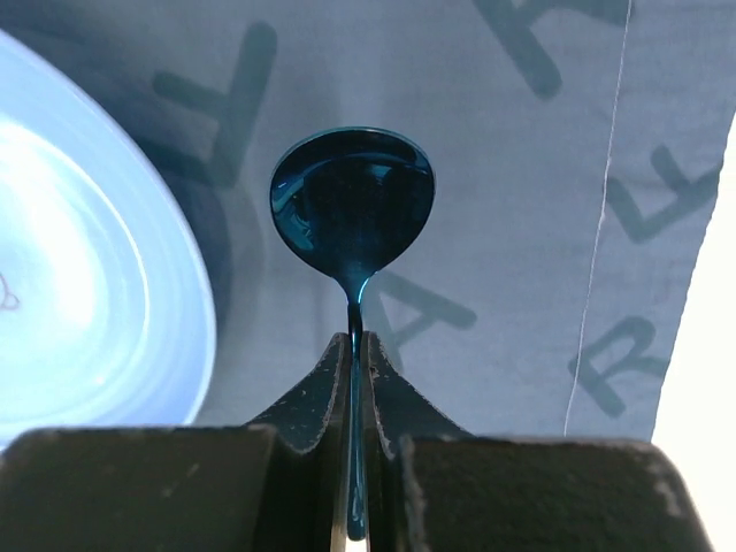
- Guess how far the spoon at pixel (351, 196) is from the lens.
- 12.6 cm
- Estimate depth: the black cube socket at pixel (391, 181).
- No black cube socket in view
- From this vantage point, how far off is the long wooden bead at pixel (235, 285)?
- No long wooden bead in view
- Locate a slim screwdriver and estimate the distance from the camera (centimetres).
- Not visible
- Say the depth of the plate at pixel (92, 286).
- 17.2 cm
